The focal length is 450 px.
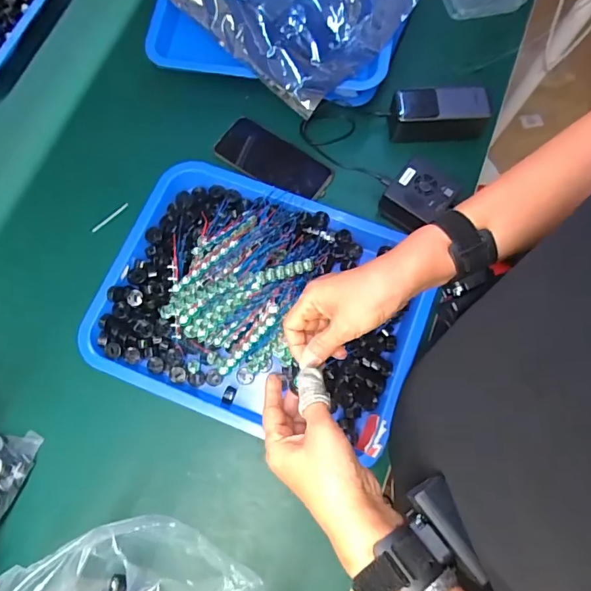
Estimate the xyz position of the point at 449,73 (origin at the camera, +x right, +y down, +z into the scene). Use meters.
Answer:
(0.235, -0.340, 0.719)

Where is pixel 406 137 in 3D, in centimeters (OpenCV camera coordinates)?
(15.7, -22.4, 66.1)

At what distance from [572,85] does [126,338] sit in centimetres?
156.5

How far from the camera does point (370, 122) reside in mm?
669

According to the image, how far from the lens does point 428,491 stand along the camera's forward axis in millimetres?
318

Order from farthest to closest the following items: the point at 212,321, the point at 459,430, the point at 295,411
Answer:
the point at 212,321, the point at 295,411, the point at 459,430

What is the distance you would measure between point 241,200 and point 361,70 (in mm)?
234

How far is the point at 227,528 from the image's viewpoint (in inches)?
19.66

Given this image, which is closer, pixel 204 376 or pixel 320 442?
pixel 320 442

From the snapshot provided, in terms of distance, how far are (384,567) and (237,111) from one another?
1.949 feet

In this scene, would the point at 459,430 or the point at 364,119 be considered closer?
the point at 459,430

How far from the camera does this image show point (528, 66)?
3.101 ft

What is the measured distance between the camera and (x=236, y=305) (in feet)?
1.704

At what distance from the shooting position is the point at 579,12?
866 millimetres

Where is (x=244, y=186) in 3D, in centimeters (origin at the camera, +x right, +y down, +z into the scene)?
(-7.0, -14.6, 61.3)

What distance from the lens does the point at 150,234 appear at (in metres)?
0.589

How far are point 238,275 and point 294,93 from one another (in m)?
0.261

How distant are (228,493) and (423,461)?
0.826 ft

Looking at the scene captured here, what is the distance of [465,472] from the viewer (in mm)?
296

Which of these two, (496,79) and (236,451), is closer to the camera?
(236,451)

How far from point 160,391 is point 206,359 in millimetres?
66

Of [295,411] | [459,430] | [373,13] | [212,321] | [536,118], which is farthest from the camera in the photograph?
[536,118]

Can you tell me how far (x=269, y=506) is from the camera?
1.698ft
